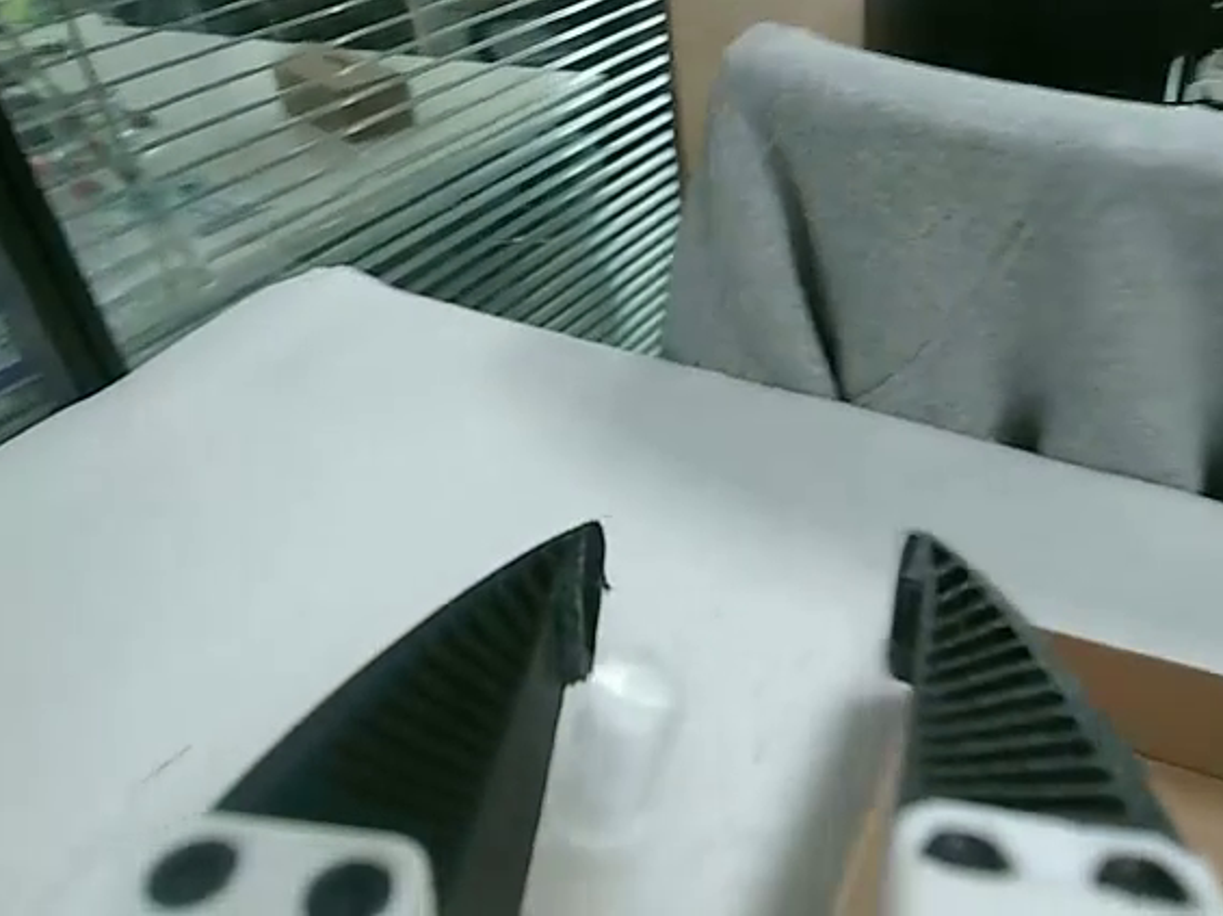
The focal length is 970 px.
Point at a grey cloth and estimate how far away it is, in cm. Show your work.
Location: (1046, 267)
Opposite edges: (1002, 441), (1065, 94)
Apparent size = √((1065 − 1002)² + (441 − 94)²) = 353 px
Physical size ≈ 17.7 cm
Depth = focal length × physical size / apparent size = 970 × 17.7 / 353 = 48.6 cm
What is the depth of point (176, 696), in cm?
43.4
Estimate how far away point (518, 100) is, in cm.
91.2
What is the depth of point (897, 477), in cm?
50.4
